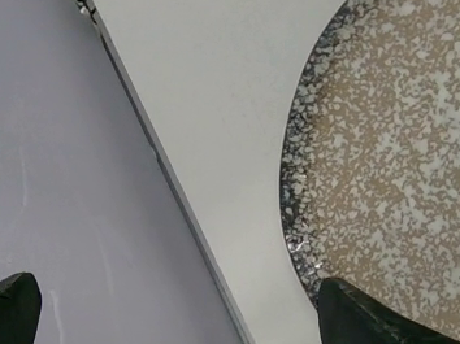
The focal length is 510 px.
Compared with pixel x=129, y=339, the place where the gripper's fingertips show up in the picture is higher.
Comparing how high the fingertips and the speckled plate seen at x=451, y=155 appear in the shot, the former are lower.
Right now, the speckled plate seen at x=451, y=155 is 24.1 cm from the gripper tips.
